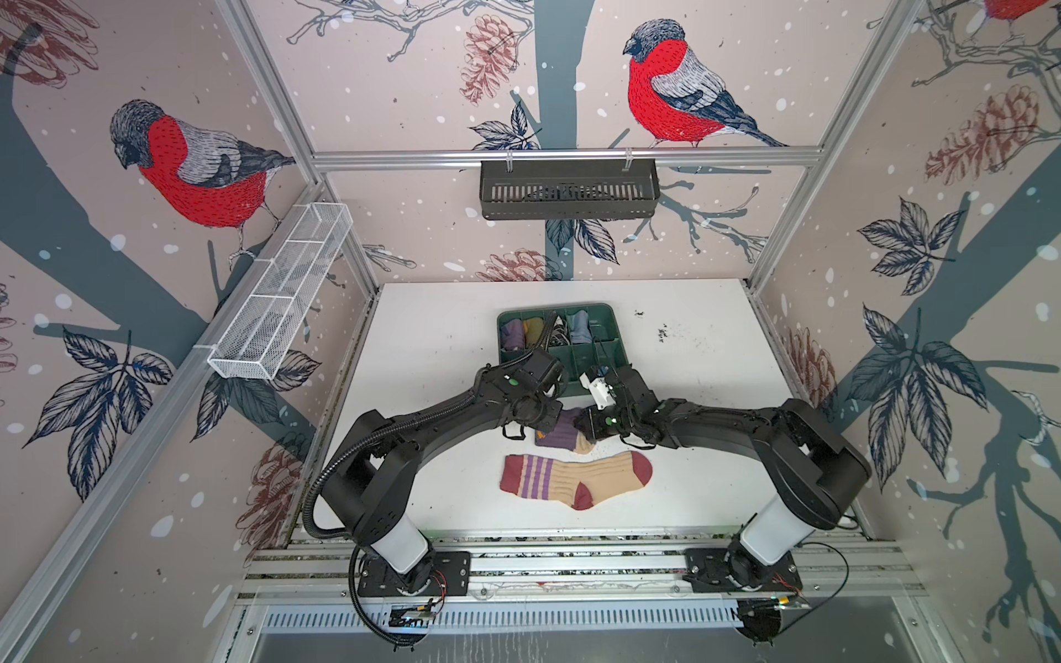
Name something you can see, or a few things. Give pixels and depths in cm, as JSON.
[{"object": "beige maroon striped sock", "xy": [580, 484], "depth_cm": 84.4}, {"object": "rolled blue grey sock", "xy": [581, 333], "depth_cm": 102.1}, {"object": "rolled purple sock", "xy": [515, 332], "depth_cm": 102.3}, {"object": "black hanging wire basket", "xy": [555, 193], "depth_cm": 107.4}]
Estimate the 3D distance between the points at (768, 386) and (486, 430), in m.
0.777
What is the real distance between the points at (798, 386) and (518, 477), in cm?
76.9
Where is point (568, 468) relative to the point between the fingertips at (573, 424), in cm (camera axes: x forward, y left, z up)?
-3.6, 1.2, -8.7
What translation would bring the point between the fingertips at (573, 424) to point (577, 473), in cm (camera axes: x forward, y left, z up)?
-3.9, -0.7, -9.5
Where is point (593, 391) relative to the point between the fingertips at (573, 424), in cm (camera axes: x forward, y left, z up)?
-5.7, -3.9, 8.2
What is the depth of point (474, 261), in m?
1.203
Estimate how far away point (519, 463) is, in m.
0.871
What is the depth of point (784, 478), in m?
0.469
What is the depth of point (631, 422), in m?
0.719
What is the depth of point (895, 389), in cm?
76.0
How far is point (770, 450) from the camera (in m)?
0.470
